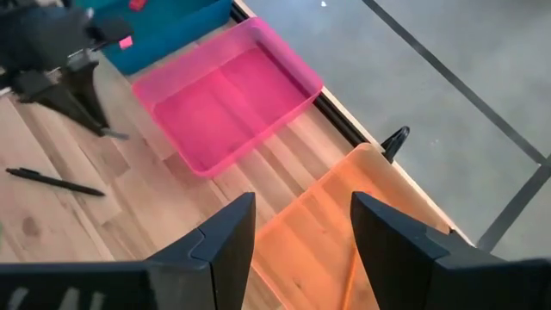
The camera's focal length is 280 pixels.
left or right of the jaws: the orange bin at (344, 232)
Right.
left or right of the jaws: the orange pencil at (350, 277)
Right.
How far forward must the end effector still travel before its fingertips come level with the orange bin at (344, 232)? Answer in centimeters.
28.5 cm.
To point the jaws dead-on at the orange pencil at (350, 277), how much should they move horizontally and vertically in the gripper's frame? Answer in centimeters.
9.6 cm to the right, 27.0 cm down.
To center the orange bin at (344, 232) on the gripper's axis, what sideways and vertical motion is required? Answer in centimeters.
9.3 cm to the right, 22.1 cm down.
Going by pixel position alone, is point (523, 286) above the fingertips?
No.
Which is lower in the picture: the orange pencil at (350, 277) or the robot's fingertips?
The orange pencil at (350, 277).
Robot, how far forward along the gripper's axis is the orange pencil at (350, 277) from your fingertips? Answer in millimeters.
239 mm.
